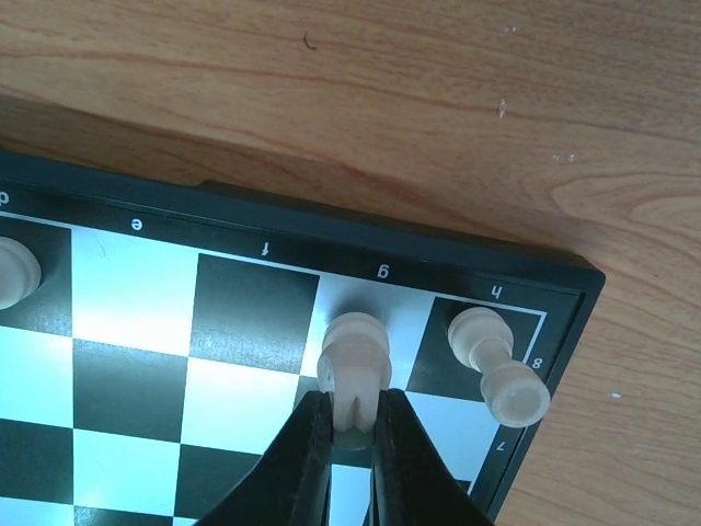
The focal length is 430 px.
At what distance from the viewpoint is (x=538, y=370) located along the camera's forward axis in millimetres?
127

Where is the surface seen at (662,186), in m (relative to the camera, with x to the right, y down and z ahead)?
(0.092, -0.022, 0.125)

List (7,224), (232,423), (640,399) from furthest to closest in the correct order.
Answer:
(640,399) > (232,423) > (7,224)

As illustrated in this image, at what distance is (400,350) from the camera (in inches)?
4.80

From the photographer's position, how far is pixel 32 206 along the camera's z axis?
0.104 meters

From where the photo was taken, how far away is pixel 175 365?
12.1cm

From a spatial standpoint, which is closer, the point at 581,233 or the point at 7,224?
the point at 7,224

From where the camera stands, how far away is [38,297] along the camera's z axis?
0.112m

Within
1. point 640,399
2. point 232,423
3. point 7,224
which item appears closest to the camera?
point 7,224

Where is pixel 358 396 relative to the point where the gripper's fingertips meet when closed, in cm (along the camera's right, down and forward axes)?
(0.0, -0.7, -1.0)

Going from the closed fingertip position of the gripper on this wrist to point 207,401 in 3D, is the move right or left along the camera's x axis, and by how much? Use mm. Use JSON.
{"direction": "left", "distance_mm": 43}

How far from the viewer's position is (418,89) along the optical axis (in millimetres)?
114

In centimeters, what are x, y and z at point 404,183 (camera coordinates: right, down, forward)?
(1.5, -2.2, 12.2)

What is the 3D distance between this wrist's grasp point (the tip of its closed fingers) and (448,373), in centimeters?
4.1

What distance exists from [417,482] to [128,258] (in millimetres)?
90

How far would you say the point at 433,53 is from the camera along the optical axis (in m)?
0.111

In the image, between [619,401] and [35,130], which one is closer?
[35,130]

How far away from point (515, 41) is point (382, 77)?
3.5 centimetres

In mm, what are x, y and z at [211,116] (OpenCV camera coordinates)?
(-37, -39, 114)

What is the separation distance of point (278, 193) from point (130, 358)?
62 mm

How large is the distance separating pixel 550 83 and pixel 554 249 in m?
0.048

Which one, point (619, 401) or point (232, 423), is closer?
point (232, 423)

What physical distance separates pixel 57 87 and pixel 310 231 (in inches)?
2.99

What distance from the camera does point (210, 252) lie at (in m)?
0.110

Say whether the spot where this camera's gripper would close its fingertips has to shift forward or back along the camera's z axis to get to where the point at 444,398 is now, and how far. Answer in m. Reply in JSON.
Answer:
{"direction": "forward", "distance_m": 0.033}

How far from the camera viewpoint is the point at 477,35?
0.110 m

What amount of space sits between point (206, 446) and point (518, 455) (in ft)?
0.327
